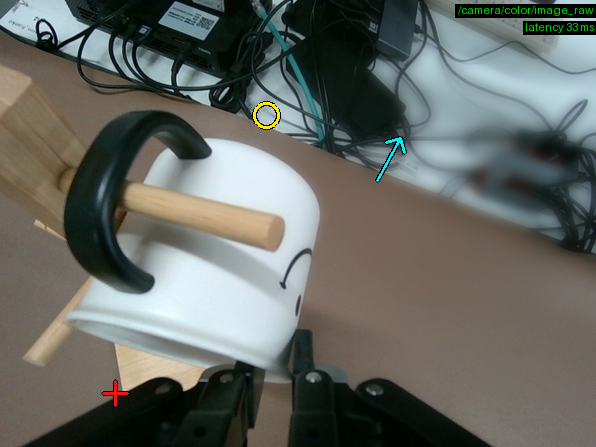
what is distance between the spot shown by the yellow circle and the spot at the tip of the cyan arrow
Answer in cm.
19.6
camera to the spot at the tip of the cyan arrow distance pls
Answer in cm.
51.7
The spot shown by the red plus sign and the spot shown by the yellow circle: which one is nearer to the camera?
spot shown by the red plus sign
